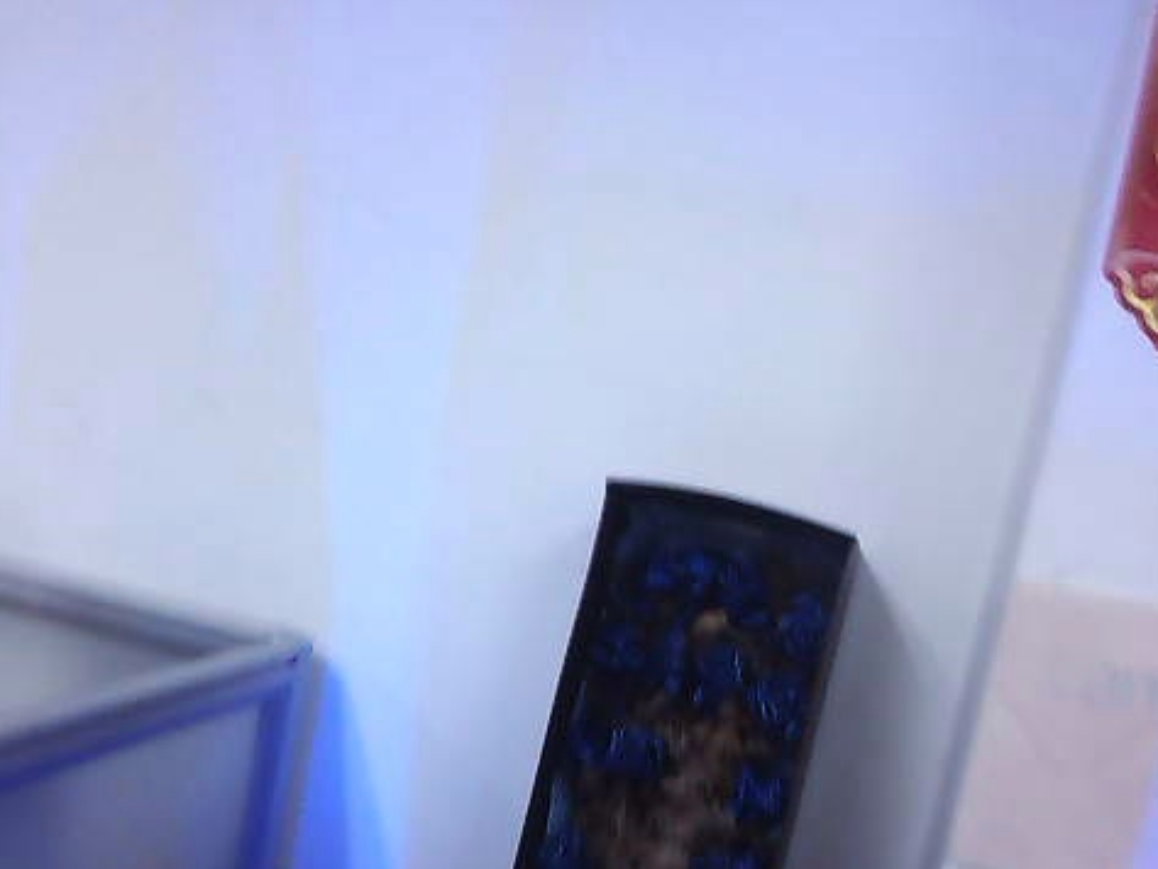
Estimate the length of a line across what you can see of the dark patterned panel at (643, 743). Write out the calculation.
Actual span ≈ 21.0 cm
Edge pixels: (552, 721), (799, 781)
Apparent span = sqrt((799 - 552)^2 + (781 - 721)^2) = 254 px
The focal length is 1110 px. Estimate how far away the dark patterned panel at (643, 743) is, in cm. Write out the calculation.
Distance = focal length * actual span / apparent span = 1110 * 21.0 / 254 = 91.8 cm
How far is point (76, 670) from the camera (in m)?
1.121
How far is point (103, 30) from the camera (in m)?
1.124
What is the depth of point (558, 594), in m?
1.045
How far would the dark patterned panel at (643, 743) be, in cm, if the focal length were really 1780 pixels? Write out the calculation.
Distance = focal length * actual span / apparent span = 1780 * 21.0 / 254 = 147.2 cm
